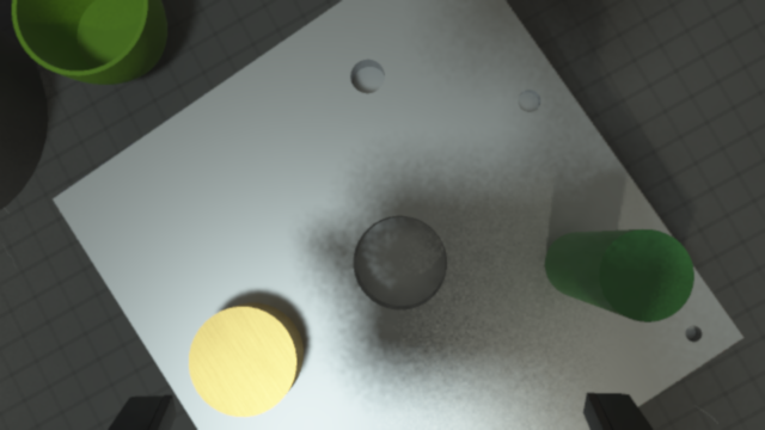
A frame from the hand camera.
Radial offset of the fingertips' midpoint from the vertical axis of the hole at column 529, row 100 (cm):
8.9 cm
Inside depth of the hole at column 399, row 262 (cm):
1.3 cm
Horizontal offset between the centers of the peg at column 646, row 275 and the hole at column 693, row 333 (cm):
4.3 cm
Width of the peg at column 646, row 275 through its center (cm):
2.1 cm
